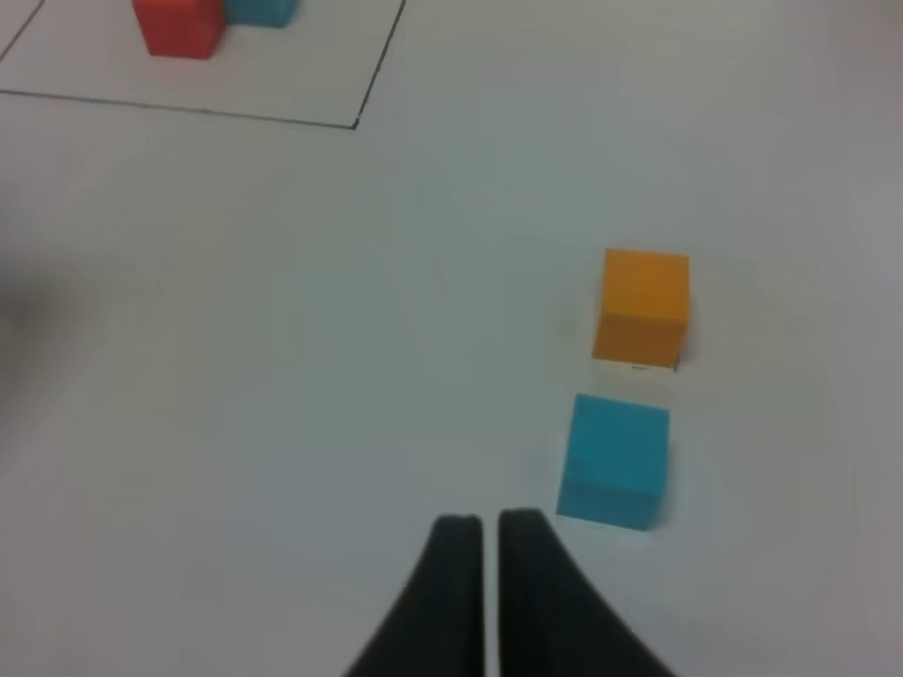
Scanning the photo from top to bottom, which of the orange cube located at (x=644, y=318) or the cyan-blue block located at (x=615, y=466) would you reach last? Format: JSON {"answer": "the cyan-blue block"}
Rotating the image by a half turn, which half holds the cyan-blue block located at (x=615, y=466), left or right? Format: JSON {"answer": "left"}
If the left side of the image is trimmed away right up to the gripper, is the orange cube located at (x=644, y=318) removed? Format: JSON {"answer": "no"}
